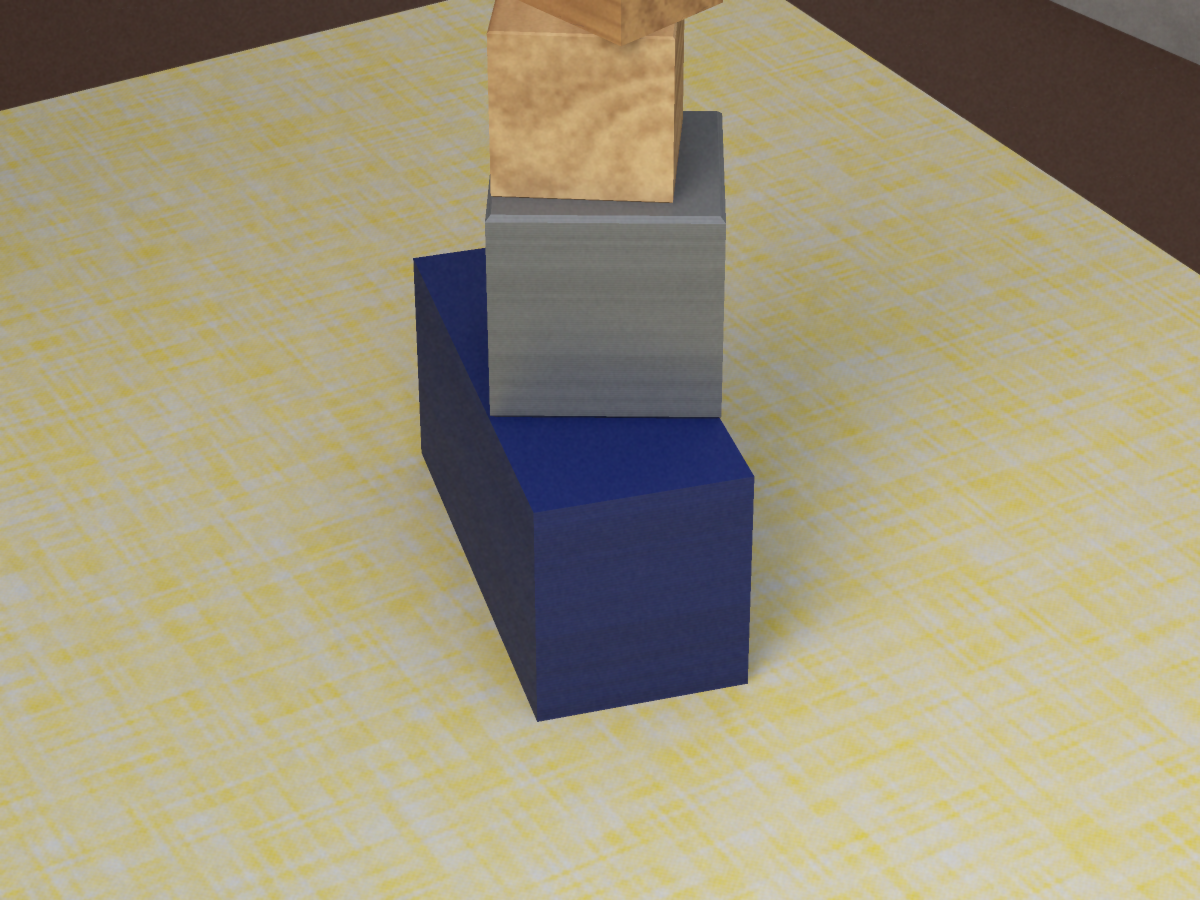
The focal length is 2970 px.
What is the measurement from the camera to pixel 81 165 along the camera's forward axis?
32.47 inches

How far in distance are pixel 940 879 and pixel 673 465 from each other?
99mm

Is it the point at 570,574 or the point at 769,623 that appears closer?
the point at 570,574

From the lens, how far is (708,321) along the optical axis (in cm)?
60.4

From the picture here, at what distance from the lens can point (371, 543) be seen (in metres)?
0.673

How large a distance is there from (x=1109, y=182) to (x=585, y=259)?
212.7 cm

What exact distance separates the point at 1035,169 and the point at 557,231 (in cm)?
26.5

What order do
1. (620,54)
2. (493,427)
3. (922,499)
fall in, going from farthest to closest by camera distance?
1. (922,499)
2. (493,427)
3. (620,54)

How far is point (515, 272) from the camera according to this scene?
599 mm

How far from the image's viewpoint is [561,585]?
0.602m

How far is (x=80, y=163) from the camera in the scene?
2.709 feet

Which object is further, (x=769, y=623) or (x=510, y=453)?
(x=769, y=623)

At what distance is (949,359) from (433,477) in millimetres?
137

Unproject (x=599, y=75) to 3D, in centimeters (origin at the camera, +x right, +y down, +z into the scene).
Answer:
(0.0, -7.3, 58.1)

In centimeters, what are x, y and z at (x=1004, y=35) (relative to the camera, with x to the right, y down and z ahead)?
(39.7, -40.7, 291.6)

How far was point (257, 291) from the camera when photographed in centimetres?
76.7

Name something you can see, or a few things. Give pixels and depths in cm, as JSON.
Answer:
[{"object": "block", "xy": [584, 523], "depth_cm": 59.5}]

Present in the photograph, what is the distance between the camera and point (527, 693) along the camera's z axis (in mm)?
625
